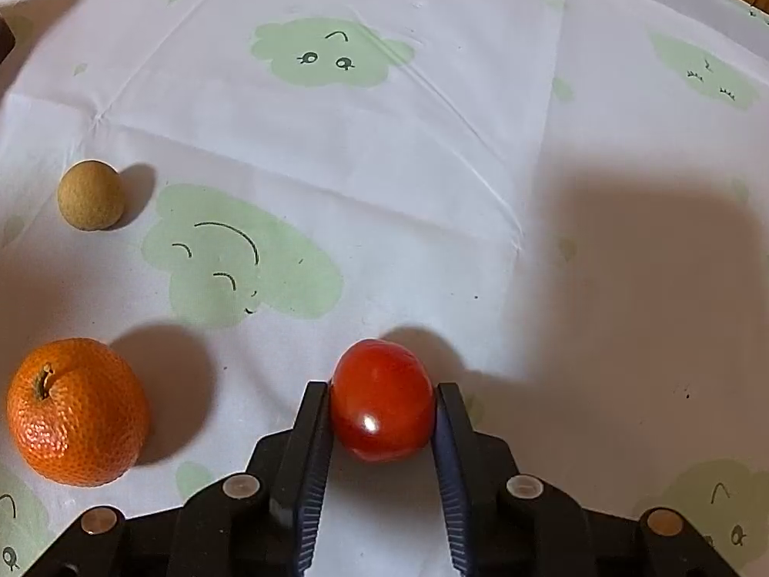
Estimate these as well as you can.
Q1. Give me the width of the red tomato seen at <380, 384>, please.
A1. Around 25 millimetres, I'd say.

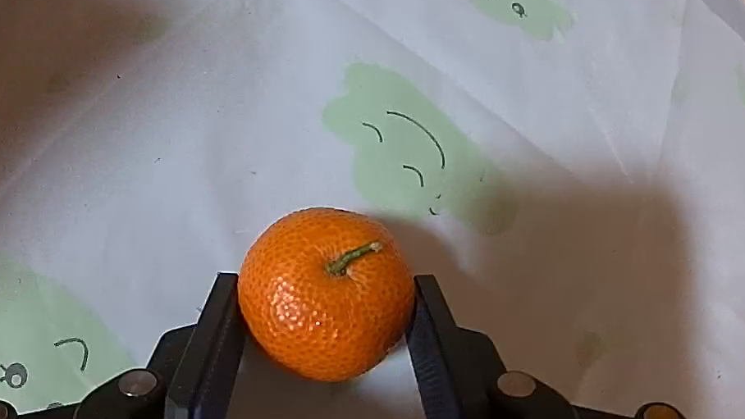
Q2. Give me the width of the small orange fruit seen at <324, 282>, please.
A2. Around 36 millimetres, I'd say.

